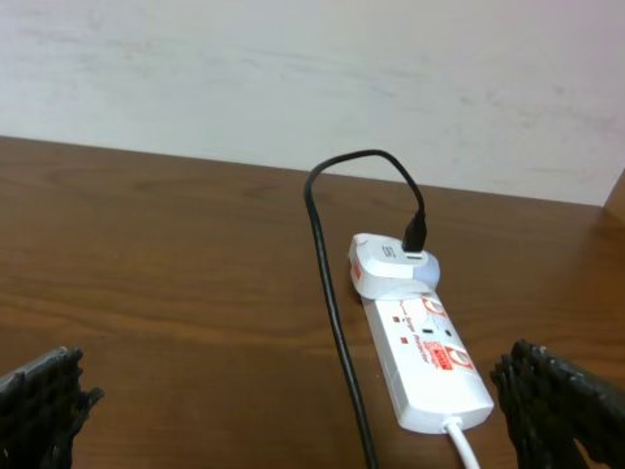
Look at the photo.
1. Estimate the camera's range to the surface at x=300, y=396. Use inches.
11.2 inches, roughly.
2. How far would I have to move to get from the surface at x=106, y=52 to the surface at x=580, y=216 in a straight line (inches)?
Estimated: 27.0 inches.
3. What is the true 3D distance from the surface at x=300, y=396 to the surface at x=186, y=176 (inches)?
About 13.8 inches.
4. Say how far the surface at x=414, y=381 is from the surface at x=615, y=334. Use inches.
~9.8 inches
5. How far away from the viewer does the surface at x=414, y=381 sit (inches)?
Its depth is about 11.3 inches.
6. i need the depth for the surface at x=106, y=52
Use inches.
19.9 inches or so.
7. Estimate depth: the surface at x=615, y=334. Use inches.
That's 16.3 inches.
